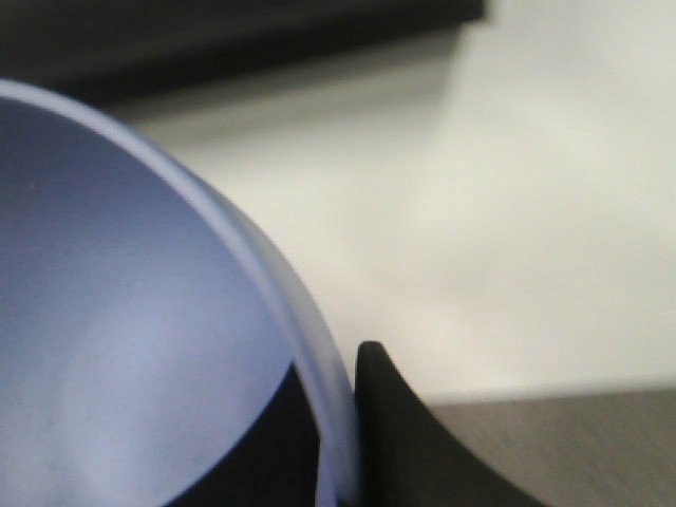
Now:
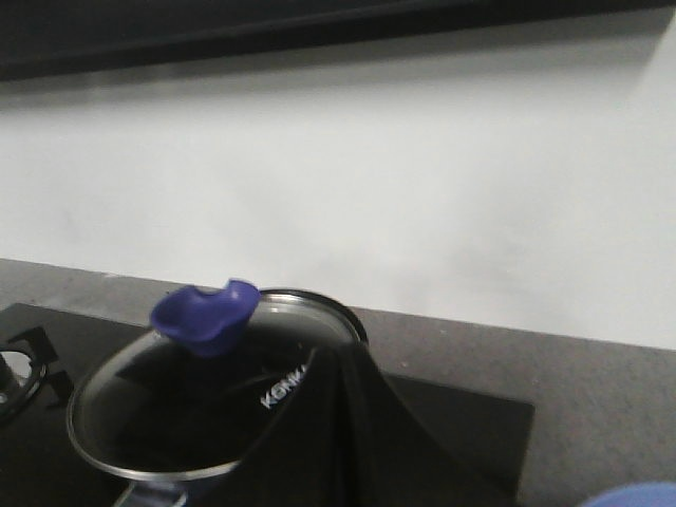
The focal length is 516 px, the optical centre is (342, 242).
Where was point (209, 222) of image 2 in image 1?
out of view
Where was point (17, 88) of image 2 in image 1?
out of view
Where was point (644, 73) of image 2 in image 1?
[438, 93]
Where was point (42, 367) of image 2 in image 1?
out of view
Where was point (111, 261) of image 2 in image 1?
out of view
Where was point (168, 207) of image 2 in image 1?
out of view
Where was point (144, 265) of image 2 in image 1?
out of view
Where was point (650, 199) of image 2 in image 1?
[477, 233]
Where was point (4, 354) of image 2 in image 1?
out of view
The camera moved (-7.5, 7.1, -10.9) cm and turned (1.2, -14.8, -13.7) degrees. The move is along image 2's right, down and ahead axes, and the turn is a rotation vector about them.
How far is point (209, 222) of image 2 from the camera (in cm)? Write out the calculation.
Match in image 1: out of view, so can't triangulate
Depth ≈ 61.4 cm
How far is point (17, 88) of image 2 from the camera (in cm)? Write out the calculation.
Match in image 1: out of view, so can't triangulate
Depth ≈ 61.5 cm
